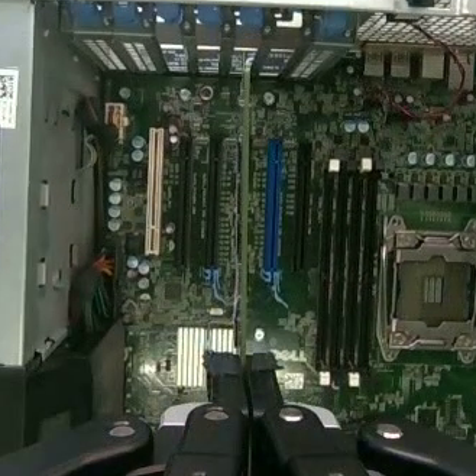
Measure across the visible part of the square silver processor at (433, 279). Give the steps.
Real span ≈ 8.3 cm
Edges: (432, 348), (435, 231)
Span in the image = √((435 − 432)² + (348 − 231)²) = 117 px
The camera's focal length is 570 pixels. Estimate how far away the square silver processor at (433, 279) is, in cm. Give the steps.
Depth = focal length × real span / span in the image = 570 × 8.3 / 117 = 40.4 cm
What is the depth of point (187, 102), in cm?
39.7
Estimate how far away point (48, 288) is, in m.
0.29
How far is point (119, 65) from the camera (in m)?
0.37
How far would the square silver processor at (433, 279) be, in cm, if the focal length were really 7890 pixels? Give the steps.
Depth = focal length × real span / span in the image = 7890 × 8.3 / 117 = 559.7 cm
